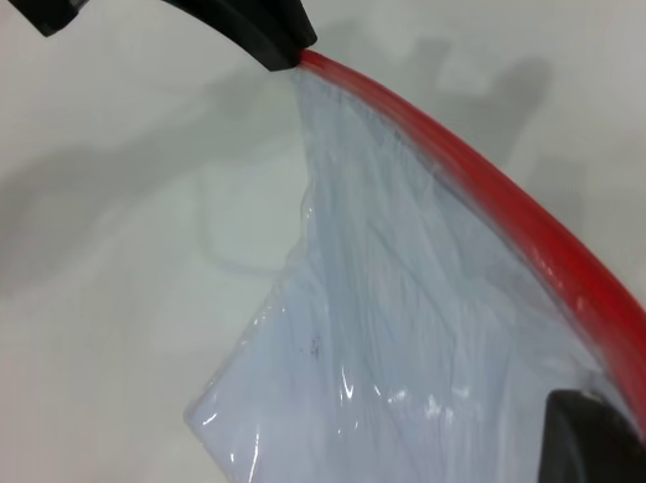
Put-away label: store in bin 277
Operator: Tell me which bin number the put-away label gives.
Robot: The label gives bin 277.
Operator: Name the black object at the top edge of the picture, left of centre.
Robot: A gripper finger
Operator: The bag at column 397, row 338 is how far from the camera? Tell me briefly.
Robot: Estimated at 354 millimeters.
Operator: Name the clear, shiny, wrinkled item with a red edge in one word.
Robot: Bag
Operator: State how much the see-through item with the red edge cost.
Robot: I can't tell what it cost from the photo.
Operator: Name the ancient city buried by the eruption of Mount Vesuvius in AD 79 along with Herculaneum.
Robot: Pompeii
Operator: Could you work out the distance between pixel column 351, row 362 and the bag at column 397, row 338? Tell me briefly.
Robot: Roughly 29 millimeters.
